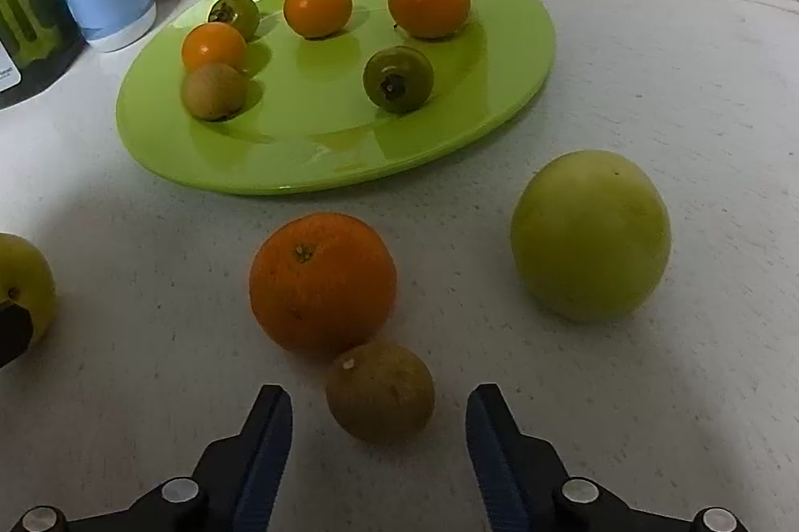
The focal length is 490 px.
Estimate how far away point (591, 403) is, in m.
0.130
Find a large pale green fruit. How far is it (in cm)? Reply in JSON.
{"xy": [590, 235], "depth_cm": 11.8}
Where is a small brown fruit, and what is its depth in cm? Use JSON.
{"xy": [379, 393], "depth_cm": 11.7}
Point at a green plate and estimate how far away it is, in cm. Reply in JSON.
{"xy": [520, 89], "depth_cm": 17.9}
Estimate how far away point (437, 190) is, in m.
0.180
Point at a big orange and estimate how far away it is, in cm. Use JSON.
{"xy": [321, 280], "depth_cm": 12.6}
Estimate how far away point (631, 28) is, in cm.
23.5
